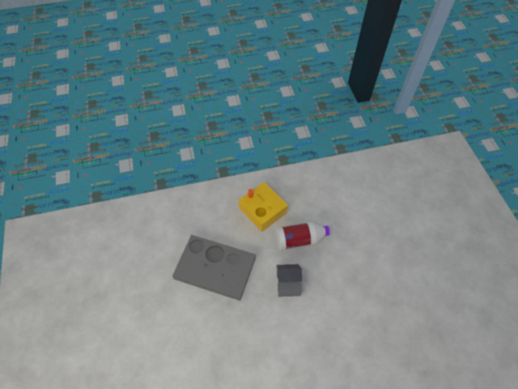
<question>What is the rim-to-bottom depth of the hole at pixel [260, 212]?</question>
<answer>0.027 metres</answer>
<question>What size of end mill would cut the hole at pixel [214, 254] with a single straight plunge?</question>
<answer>0.054 metres</answer>
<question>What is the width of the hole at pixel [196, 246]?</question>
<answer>0.044 metres</answer>
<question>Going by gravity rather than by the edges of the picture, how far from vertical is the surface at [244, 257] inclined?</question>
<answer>90 deg</answer>
